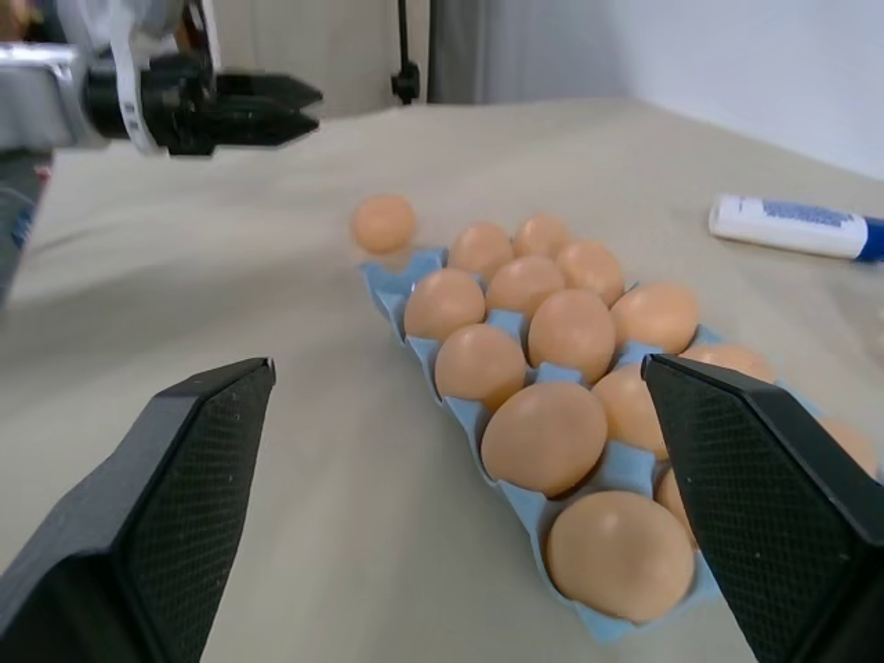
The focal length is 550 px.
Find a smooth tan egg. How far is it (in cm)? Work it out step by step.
Pixel: (618, 551)
Edge pixels: (596, 610), (646, 499)
Size in the image = sqrt((646 - 596)^2 + (610 - 499)^2) = 122 px
Actual size ≈ 4.0 cm
Distance from the camera = focal length * actual size / size in the image = 550 * 4.0 / 122 = 18.0 cm
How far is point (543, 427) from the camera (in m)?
0.21
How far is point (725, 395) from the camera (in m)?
0.08
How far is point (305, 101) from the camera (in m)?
0.37
